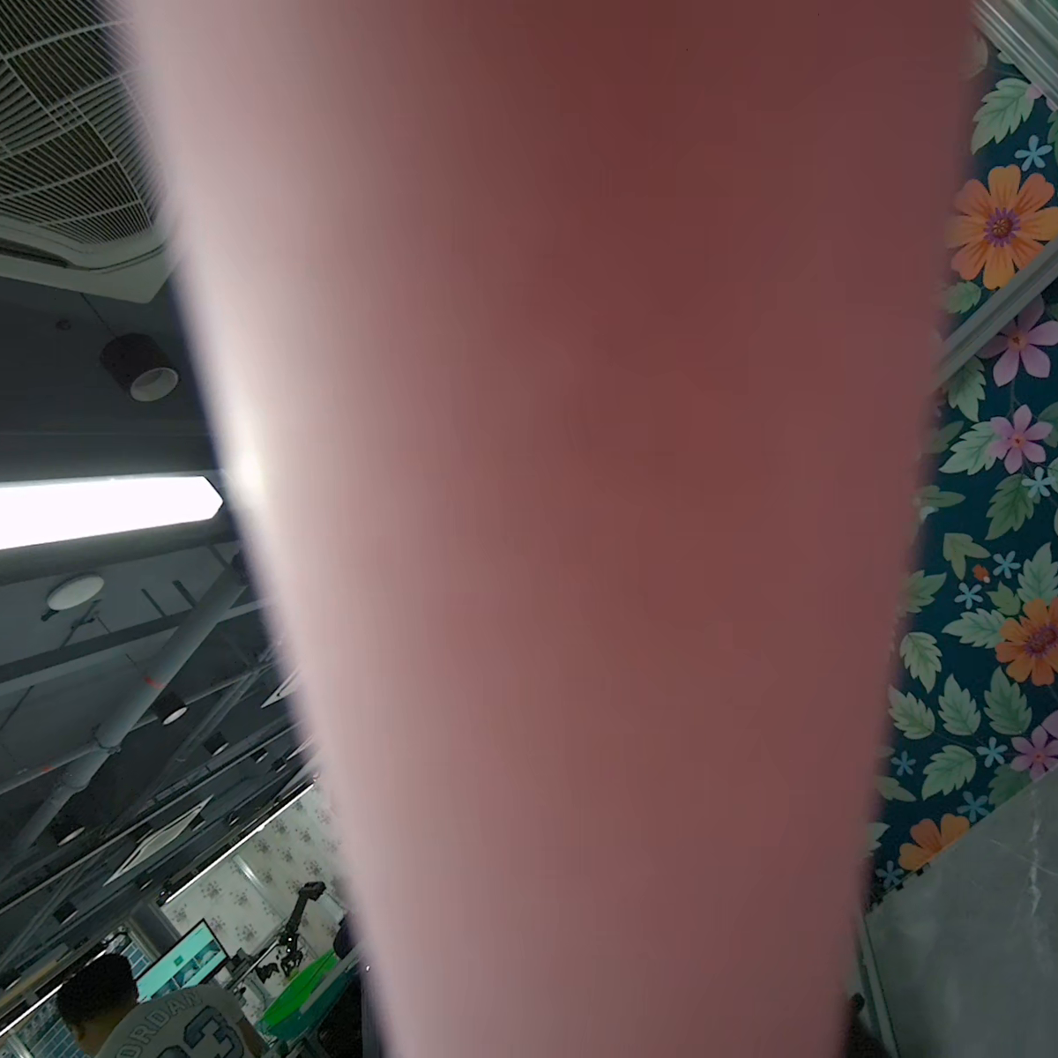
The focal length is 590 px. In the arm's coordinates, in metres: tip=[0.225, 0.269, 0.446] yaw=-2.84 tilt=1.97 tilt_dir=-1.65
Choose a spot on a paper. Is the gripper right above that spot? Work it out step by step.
Paper: pixel (571, 460)
Where the gripper would land: below the image
Gap right in the image ≈ 0.030 m
Gap up in the image ≈ -0.055 m (measured in the arm's xy plane; from this camera angle, the point appears above the landing spot)
Image right, in the arm's axes = (cos(yaw), sin(yaw)) = (cos(-2.84), sin(-2.84)) = (-0.955, -0.297)
Image up, in the arm's axes = (-sin(yaw), cos(yaw)) = (0.297, -0.955)
Move = gap right * image right + gap up * image up = 0.030 * (-0.955, -0.297) + (-0.055) * (0.297, -0.955) = (-0.045, 0.044) m
Target = tip + move = (0.225, 0.269) + (-0.045, 0.044) = (0.180, 0.313) m
Distance to move = sqrt((-0.045)^2 + 0.044^2) = 0.063 m
Lined up (within 0.02 m)? 0.063 >= 0.02, so no
